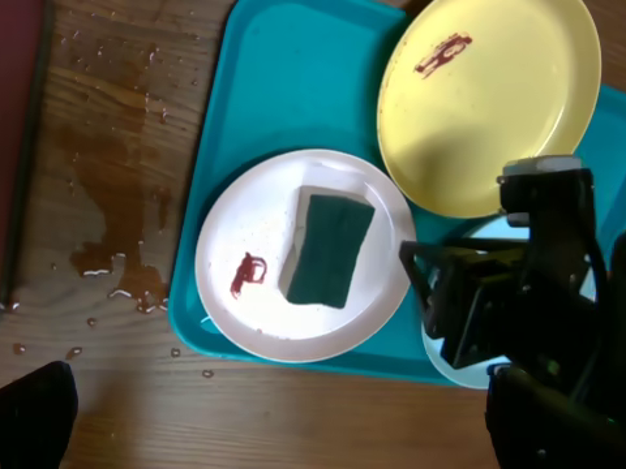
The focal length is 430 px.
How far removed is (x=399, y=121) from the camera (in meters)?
0.344

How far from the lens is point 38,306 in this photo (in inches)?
12.71

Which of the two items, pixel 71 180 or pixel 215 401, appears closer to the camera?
pixel 71 180

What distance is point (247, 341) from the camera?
364mm

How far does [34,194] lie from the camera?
0.979 ft

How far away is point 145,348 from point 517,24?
1.309ft

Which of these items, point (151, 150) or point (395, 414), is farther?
point (395, 414)

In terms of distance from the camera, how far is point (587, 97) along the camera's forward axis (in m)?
0.360

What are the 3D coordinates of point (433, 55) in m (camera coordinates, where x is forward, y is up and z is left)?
(0.329, 0.137, -0.091)

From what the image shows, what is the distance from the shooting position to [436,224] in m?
0.394

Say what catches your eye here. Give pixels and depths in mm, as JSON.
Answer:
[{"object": "tray", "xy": [268, 111], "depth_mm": 325}]

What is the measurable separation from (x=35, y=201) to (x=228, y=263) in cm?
15.3

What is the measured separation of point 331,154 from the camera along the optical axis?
1.106 feet

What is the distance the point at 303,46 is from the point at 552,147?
233 mm

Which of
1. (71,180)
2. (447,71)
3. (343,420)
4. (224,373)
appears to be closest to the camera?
(71,180)

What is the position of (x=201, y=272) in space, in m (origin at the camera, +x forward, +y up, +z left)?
(0.336, -0.031, 0.090)

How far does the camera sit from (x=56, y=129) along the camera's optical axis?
0.953ft

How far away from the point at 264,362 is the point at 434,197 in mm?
215
